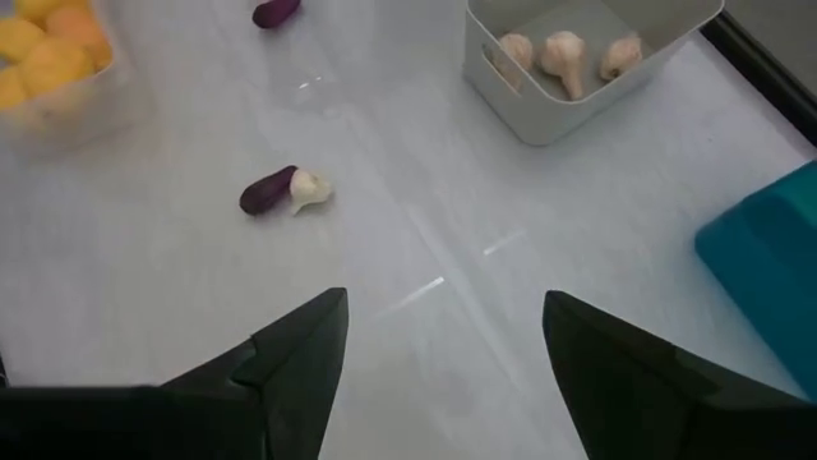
[request] To bring the small purple eggplant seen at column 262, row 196 to the garlic bulb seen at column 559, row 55, should the robot move it toward the left or the right side of the image?
[reply] right
[request] To get the garlic bulb to the small purple eggplant, which way does it have to go in the frame: down or up?
[reply] down
